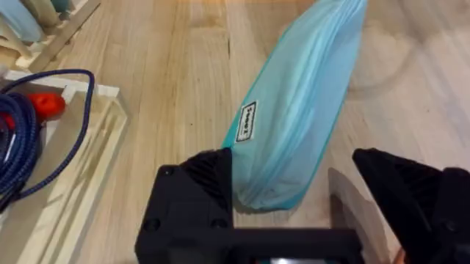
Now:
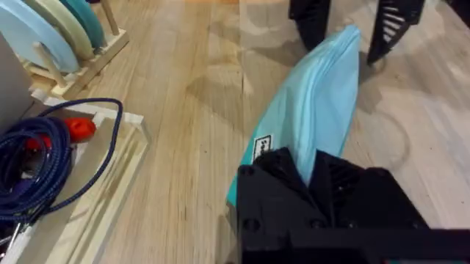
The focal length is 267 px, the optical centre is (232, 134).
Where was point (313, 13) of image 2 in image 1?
out of view
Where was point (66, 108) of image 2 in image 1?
[31, 83]
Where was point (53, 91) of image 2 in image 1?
[18, 63]
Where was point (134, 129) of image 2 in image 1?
[110, 103]
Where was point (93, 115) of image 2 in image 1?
[62, 89]
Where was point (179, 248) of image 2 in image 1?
hidden
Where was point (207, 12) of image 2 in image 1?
out of view
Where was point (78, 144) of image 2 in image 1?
[48, 122]
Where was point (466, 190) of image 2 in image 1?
[462, 152]
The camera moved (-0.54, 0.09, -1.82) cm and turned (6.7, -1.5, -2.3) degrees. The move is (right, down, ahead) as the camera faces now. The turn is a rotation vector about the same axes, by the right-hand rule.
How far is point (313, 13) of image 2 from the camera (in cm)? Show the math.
Match in image 1: out of view, so can't triangulate
Depth ≈ 31.2 cm
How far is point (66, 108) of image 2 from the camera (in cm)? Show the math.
Match in image 1: (31, 83)
Lens distortion: small
With the camera's turn undone = (31, 83) rotated by (-6.7, 1.5, 2.3) degrees = (46, 108)
Disparity in x = 46 − 66 = -20 px
Pixels from centre = 46 − 232 = -186 px
Depth = (focal length × move right − pixels from centre × move ahead) ÷ disparity = (267 × (-0.54) − (-186) × (-1.82)) ÷ (-20) = (-144.18 − 338.52) ÷ (-20) = -482.7 ÷ (-20) = 24.1 cm
